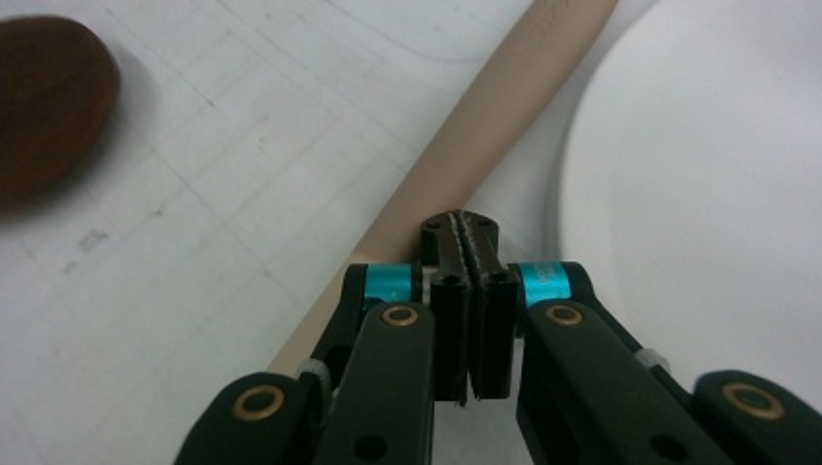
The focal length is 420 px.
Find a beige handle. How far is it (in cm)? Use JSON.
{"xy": [536, 59], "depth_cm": 10.2}
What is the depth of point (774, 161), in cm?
10.4
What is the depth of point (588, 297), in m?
0.074
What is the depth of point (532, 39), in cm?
10.3
